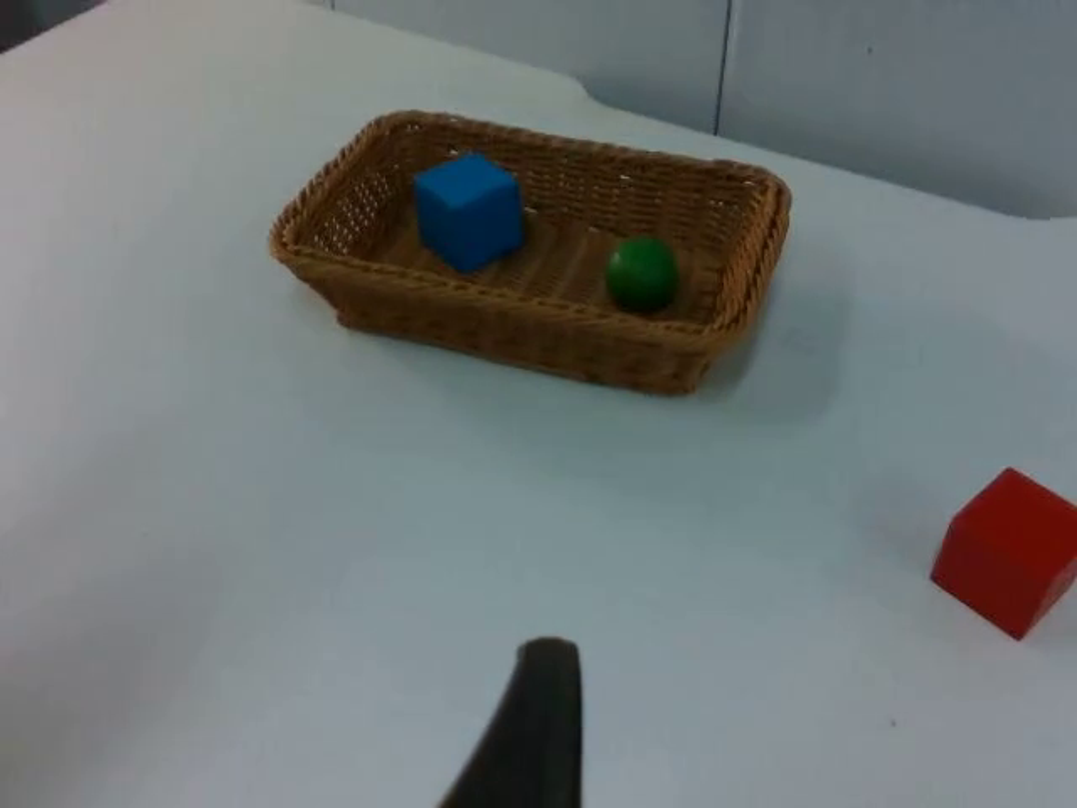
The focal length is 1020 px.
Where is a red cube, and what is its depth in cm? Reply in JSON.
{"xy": [1008, 549], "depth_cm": 46.1}
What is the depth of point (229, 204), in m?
0.773
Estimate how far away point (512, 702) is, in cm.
9.8
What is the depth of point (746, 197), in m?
0.673
